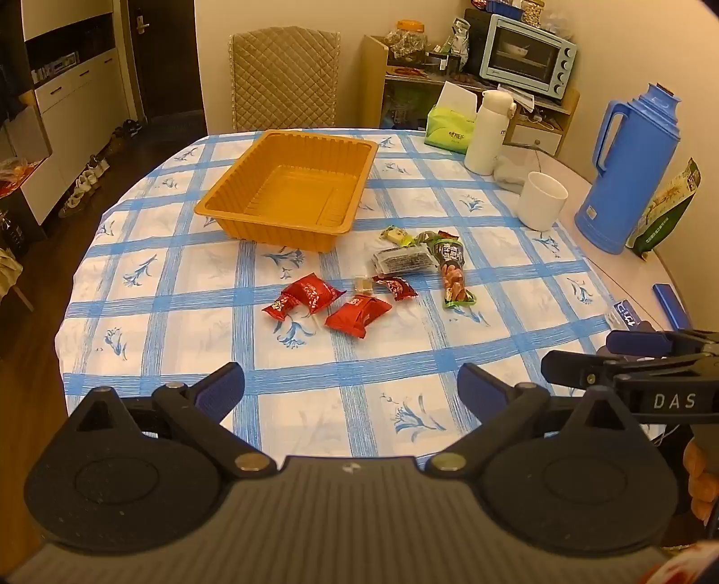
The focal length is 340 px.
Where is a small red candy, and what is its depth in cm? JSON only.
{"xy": [360, 311], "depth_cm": 36.8}
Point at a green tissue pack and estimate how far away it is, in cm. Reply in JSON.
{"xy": [450, 130], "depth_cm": 67.9}
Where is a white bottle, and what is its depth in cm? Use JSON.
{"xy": [498, 106], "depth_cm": 53.6}
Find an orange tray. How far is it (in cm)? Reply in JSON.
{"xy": [293, 191], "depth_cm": 55.3}
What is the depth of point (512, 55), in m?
1.022
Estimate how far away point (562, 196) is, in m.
0.498
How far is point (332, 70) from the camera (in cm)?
112.4
